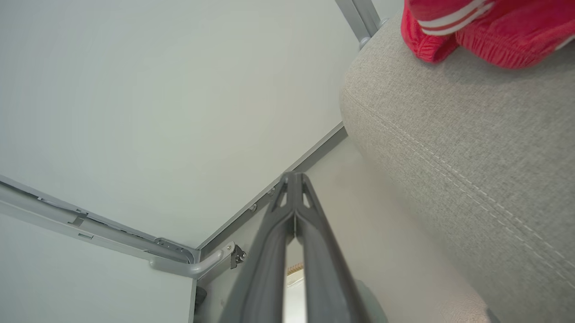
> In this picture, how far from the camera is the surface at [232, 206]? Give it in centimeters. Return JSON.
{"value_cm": 80.8}
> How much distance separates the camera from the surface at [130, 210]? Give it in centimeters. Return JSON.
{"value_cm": 72.0}
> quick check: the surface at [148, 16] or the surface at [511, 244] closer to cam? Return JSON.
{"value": "surface at [511, 244]"}
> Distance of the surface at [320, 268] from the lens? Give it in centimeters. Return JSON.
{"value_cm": 6.1}
